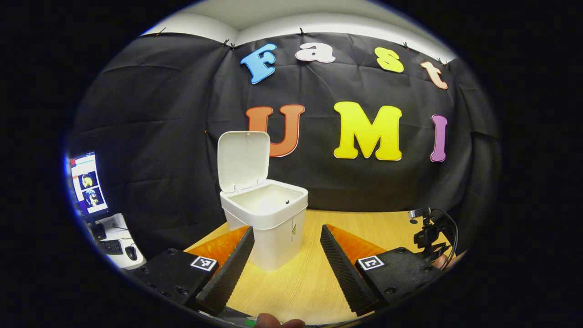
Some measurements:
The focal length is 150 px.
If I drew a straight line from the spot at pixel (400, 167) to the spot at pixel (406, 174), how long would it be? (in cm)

6.2 cm.

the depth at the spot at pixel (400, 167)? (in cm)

54.7 cm.

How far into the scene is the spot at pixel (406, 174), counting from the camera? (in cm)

54.6 cm.

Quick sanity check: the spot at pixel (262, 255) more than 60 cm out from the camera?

Nope.

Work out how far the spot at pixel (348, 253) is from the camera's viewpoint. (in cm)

8.3 cm.

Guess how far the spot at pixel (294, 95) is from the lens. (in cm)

63.4 cm.

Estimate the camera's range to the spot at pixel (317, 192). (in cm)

69.6 cm.

